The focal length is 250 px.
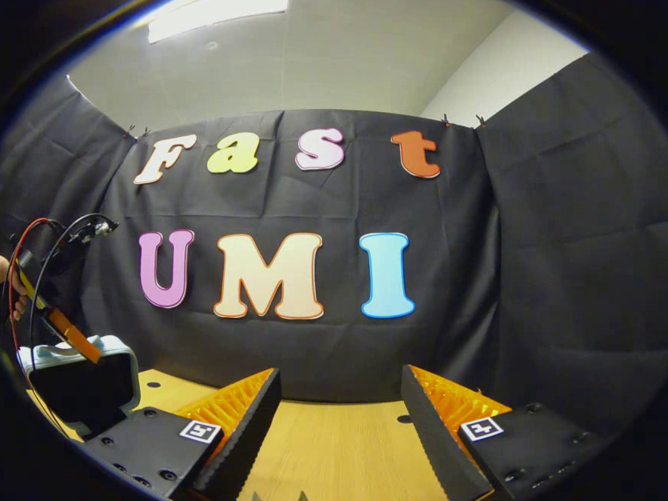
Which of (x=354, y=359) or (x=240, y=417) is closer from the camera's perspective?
(x=240, y=417)

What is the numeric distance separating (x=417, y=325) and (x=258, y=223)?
653mm

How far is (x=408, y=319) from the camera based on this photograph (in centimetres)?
70.1

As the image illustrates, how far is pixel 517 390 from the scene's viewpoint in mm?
513

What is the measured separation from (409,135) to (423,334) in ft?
3.103

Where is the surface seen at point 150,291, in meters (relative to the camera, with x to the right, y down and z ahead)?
(-0.681, 0.160, 0.691)

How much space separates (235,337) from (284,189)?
1.979 feet

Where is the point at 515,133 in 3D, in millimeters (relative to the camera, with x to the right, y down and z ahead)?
(791, -609, 716)

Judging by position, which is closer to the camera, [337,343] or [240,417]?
[240,417]

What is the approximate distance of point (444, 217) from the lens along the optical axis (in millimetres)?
820

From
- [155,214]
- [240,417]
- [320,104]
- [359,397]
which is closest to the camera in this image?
[240,417]

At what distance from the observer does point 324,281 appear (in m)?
0.741

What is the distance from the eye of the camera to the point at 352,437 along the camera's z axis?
447 millimetres

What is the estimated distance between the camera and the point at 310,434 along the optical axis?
46.1 centimetres

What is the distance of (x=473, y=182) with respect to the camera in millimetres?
876

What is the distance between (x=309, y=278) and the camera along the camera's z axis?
73.9cm

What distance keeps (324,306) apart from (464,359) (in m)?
0.551

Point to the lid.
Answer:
[78, 378]
